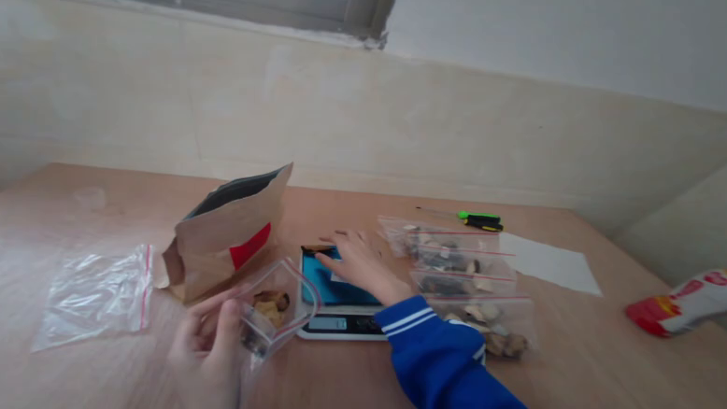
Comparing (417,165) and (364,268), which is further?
(417,165)

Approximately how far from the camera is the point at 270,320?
12.55 inches

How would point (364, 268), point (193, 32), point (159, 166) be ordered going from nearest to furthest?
point (364, 268)
point (193, 32)
point (159, 166)

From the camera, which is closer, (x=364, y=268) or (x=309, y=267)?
(x=364, y=268)

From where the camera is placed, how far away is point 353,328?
39.2 cm

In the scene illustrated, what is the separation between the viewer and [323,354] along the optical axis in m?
0.363

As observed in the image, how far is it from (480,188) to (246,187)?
2.055 feet

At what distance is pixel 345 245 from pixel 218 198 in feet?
0.619

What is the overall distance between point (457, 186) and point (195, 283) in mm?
610

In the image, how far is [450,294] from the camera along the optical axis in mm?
451

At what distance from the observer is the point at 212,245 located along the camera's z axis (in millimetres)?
297

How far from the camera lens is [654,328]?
49.7 cm

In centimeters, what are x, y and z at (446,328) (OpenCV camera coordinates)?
(8.1, 16.4, 31.3)

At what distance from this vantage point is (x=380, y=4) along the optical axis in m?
0.430

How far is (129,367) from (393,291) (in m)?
0.295

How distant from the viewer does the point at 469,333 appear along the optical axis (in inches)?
12.32

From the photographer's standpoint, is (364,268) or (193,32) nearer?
(364,268)

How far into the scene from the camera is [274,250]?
19.05 inches

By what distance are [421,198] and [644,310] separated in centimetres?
44.1

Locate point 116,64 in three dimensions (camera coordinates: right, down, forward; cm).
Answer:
(-38.4, -29.0, 42.2)

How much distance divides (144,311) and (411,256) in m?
0.385

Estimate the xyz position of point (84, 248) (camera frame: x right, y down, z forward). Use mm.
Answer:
(-404, 86, 405)

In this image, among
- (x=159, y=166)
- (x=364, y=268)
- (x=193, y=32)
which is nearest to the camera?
(x=364, y=268)
